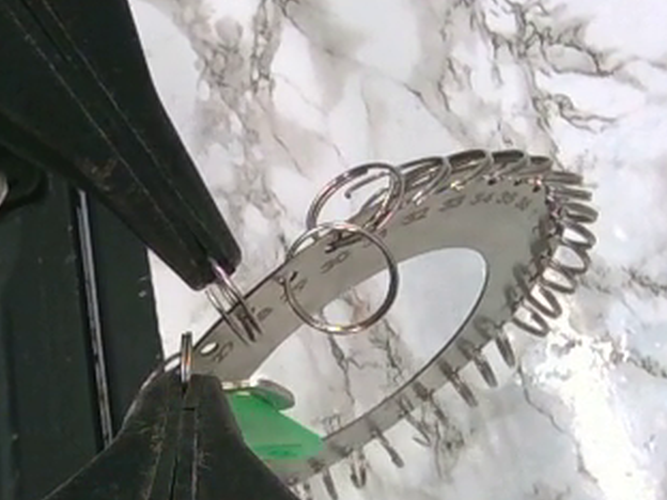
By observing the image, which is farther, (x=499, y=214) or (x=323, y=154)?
(x=323, y=154)

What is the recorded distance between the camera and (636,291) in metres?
0.34

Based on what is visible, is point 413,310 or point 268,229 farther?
point 268,229

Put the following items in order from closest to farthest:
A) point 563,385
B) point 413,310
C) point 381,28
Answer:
point 563,385 < point 413,310 < point 381,28

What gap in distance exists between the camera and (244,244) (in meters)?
0.39

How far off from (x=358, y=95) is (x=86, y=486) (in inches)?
13.39

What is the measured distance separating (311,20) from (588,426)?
242mm

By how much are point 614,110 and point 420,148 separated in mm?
83

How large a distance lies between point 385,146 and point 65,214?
16.8 centimetres

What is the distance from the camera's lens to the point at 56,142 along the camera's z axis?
13.0 cm

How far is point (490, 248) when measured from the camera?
0.20 metres

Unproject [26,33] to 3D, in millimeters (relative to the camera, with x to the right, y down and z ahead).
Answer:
(-45, -32, 120)

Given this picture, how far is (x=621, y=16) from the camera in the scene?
398mm

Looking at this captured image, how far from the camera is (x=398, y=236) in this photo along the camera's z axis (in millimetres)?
181

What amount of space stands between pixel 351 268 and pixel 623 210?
0.21 meters

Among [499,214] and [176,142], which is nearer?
[176,142]

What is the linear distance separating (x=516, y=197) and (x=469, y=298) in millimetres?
167

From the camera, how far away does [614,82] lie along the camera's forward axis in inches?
15.15

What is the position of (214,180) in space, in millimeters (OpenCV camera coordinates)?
(-59, -34, 414)

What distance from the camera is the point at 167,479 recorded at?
0.09 metres

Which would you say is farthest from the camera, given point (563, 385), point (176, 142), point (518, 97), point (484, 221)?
point (518, 97)

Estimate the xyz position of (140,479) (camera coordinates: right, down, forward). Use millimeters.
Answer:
(-22, 26, 93)

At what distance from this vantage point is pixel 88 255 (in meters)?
0.41
